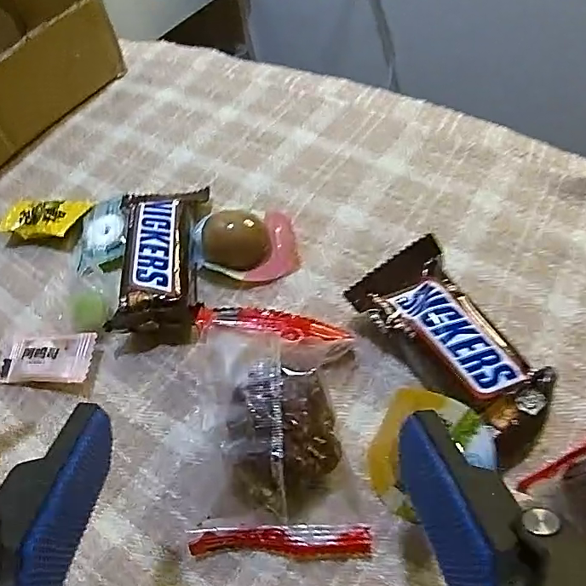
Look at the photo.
1. Should I advise someone starting from the yellow candy packet at (26, 217) to search to the left in the image for the dark chocolate ball at (235, 240)?
a) yes
b) no
b
2. If the dark chocolate ball at (235, 240) and the yellow candy packet at (26, 217) swapped places, on which side of the yellow candy packet at (26, 217) would the dark chocolate ball at (235, 240) then be in the image, left or right?
a) left
b) right
a
